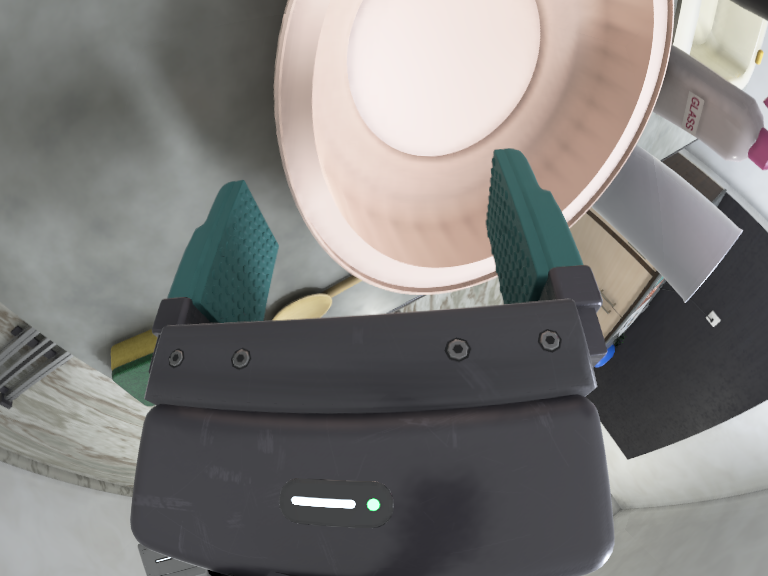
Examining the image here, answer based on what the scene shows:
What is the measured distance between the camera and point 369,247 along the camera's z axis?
0.621 feet

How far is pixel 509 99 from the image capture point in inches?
10.00

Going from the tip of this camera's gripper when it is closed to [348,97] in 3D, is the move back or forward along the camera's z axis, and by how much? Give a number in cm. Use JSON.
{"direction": "forward", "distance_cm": 6.3}

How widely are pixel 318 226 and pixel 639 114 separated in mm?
271

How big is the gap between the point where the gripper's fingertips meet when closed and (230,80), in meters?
0.115

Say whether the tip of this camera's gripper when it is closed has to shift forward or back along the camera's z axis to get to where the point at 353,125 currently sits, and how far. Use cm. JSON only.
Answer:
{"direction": "forward", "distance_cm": 7.7}

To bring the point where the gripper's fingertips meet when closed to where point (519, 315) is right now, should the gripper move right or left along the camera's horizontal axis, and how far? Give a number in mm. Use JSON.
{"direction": "right", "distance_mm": 31}

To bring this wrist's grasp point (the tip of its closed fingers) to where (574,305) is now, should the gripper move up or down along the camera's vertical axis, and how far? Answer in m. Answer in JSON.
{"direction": "down", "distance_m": 0.036}

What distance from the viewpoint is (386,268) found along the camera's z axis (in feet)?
0.679

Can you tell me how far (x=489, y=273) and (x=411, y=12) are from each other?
19.5 centimetres

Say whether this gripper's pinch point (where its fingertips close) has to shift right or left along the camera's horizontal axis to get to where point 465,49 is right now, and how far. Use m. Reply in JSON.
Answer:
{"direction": "right", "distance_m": 0.061}

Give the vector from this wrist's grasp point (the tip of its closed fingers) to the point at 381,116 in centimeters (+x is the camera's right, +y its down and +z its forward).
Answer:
(0.3, -8.2, 9.1)

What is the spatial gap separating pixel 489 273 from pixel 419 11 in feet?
0.640

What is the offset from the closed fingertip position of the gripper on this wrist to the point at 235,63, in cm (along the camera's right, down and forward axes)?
(-7.4, -8.6, 2.4)

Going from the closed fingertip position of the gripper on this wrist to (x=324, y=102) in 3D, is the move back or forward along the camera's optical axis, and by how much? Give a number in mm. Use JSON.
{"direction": "forward", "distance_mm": 51}

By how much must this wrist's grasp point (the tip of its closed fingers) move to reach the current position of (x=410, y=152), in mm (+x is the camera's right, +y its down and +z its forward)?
(24, -69, 125)

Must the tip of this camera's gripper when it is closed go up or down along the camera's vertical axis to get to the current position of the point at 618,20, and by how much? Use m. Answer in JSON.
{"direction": "up", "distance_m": 0.167}

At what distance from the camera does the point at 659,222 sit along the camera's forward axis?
0.313 m

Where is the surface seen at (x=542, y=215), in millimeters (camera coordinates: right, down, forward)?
(42, -19, 87)

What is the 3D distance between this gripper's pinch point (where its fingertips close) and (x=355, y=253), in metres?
0.059
